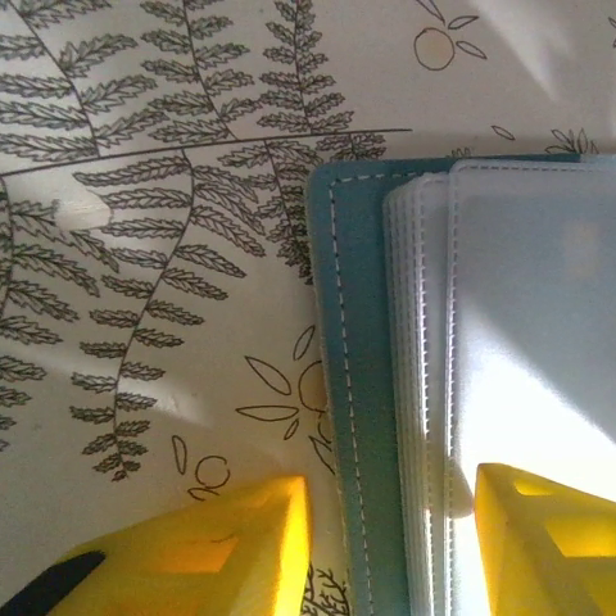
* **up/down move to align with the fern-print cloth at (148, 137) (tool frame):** 6.2 cm up.
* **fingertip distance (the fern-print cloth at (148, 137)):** 7.4 cm.
